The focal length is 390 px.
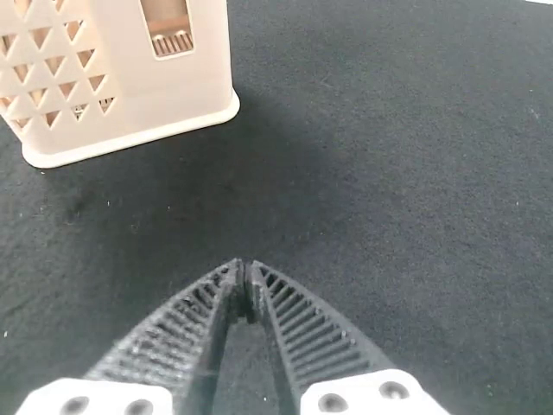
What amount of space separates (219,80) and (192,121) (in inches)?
1.41

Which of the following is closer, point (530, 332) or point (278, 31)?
point (530, 332)

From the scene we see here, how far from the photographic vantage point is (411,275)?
0.22 metres

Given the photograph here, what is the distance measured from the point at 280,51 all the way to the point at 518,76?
0.645 ft

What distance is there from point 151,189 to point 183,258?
0.181 ft

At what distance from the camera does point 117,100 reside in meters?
0.26

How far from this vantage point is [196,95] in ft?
0.91

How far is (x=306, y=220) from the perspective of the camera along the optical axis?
9.39 inches

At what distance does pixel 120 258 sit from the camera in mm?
225

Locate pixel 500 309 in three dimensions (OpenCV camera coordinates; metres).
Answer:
(0.121, 0.056, 0.209)

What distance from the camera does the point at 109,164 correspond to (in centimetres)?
26.4

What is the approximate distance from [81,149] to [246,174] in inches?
4.48

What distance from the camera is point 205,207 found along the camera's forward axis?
24.1 centimetres

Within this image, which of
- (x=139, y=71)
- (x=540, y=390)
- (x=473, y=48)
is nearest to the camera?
(x=540, y=390)

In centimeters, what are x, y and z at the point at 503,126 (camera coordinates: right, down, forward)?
(17.2, -5.7, 29.3)

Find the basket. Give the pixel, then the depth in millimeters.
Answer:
(122,78), 254 millimeters

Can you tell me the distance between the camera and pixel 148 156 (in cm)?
26.9
